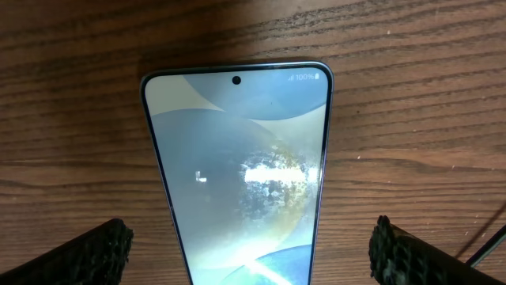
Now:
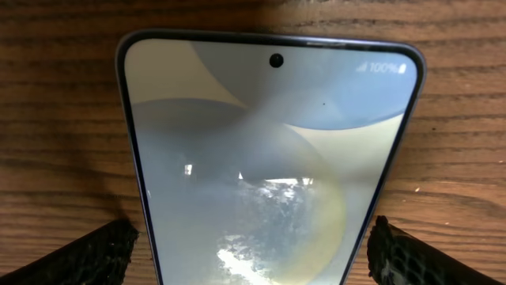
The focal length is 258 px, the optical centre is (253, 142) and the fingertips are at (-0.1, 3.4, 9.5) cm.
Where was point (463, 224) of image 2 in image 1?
[402, 181]
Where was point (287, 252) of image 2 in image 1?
[268, 210]
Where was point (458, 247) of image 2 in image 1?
[404, 200]
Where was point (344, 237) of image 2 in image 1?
[308, 195]
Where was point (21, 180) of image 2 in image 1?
[82, 175]
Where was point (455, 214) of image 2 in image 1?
[393, 173]
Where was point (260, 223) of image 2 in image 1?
[245, 190]
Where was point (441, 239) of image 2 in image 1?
[388, 195]
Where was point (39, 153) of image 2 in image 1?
[93, 155]
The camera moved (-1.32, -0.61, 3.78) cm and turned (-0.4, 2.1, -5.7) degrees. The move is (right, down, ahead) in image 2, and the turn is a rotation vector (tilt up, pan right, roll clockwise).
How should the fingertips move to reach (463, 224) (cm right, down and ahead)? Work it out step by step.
In image 1: (402, 181)
Lens distortion: small
Without the rotation = (402, 181) rotated by (0.4, -2.1, 5.7) degrees = (385, 192)
Disparity in x = 385 − 463 = -78 px
Pixels from centre = 385 − 253 = 132 px
Depth = (focal length × move right − pixels from centre × move ahead) ÷ disparity = (258 × (-1.32) − 132 × 3.78) ÷ (-78) = (-340.56 − 498.96) ÷ (-78) = -839.52 ÷ (-78) = 10.8 cm
Right of the camera = (x − centre x) × depth ÷ focal length = (463 − 253) × 10.8 ÷ 258 = 8.8 cm
Down from the camera = (y − centre y) × depth ÷ focal length = (224 − 142) × 10.8 ÷ 258 = 3.4 cm
Offset = (right, down, depth) − fingertips = (8.8, 3.4, 10.8) − (-0.1, 3.4, 9.5) = (8.9, 0.0, 1.3) cm
Is that point where the fingertips would close? no
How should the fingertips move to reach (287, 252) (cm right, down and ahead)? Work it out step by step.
In image 1: (268, 210)
Lens distortion: small
Without the rotation = (268, 210) rotated by (0.4, -2.1, 5.7) degrees = (252, 209)
Disparity in y = 209 − 252 = -43 px
Pixels from centre = 209 − 142 = 67 px
Depth = (focal length × move down − pixels from centre × move ahead) ÷ disparity = (258 × (-0.61) − 67 × 3.78) ÷ (-43) = (-157.38 − 253.26) ÷ (-43) = -410.64 ÷ (-43) = 9.5 cm
Right of the camera = (x − centre x) × depth ÷ focal length = (287 − 253) × 9.5 ÷ 258 = 1.3 cm
Down from the camera = (y − centre y) × depth ÷ focal length = (252 − 142) × 9.5 ÷ 258 = 4.1 cm
Offset = (right, down, depth) − fingertips = (1.3, 4.1, 9.5) − (-0.1, 3.4, 9.5) = (1.4, 0.7, 0.0) cm
Is that point where the fingertips would close? yes
